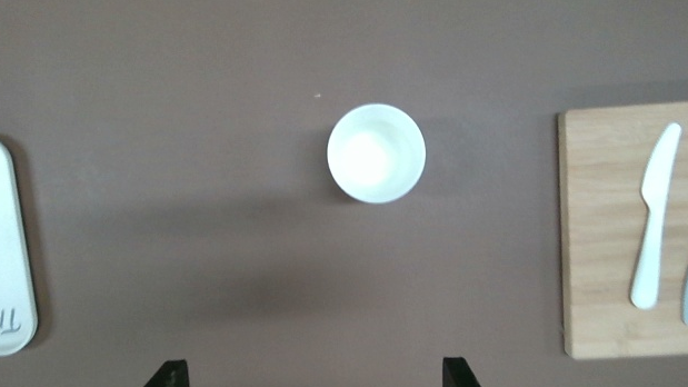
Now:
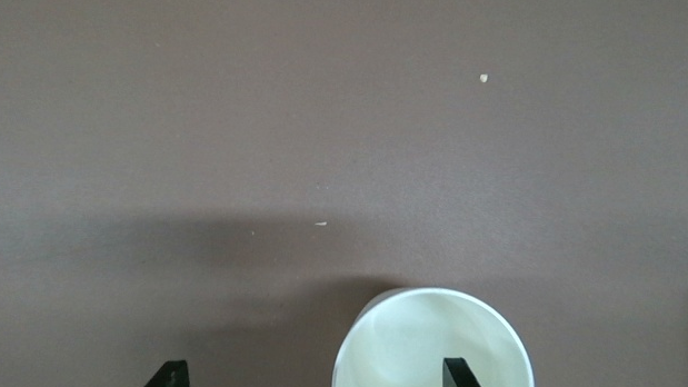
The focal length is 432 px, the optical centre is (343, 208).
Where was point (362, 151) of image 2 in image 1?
[340, 49]
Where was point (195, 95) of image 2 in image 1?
[235, 24]
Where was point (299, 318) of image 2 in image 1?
[311, 152]
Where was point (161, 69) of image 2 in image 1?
[213, 10]
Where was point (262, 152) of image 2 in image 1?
[280, 56]
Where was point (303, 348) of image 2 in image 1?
[316, 169]
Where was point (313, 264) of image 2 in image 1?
[317, 120]
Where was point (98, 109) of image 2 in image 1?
[178, 39]
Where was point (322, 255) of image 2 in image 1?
[322, 114]
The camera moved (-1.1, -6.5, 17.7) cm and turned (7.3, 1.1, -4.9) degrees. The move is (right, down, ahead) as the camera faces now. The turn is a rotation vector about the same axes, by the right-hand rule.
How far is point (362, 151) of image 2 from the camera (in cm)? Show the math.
Match in image 1: (340, 49)
Lens distortion: small
Without the rotation = (340, 49) rotated by (-7.3, -1.1, 4.9) degrees = (343, 109)
Shift in y = 109 − 151 = -42 px
Pixels from centre = 109 − 208 = -99 px
Depth = (focal length × move down − pixels from centre × move ahead) ÷ shift = (432 × (-6.5) − (-99) × 17.7) ÷ (-42) = (-2808 − (-1752.3)) ÷ (-42) = -1055.7 ÷ (-42) = 25.1 cm
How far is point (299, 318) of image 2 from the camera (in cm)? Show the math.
Match in image 1: (311, 152)
Lens distortion: small
Without the rotation = (311, 152) rotated by (-7.3, -1.1, 4.9) degrees = (305, 204)
Shift in y = 204 − 318 = -114 px
Pixels from centre = 204 − 208 = -4 px
Depth = (focal length × move down − pixels from centre × move ahead) ÷ shift = (432 × (-6.5) − (-4) × 17.7) ÷ (-114) = (-2808 − (-70.8)) ÷ (-114) = -2737.2 ÷ (-114) = 24.0 cm
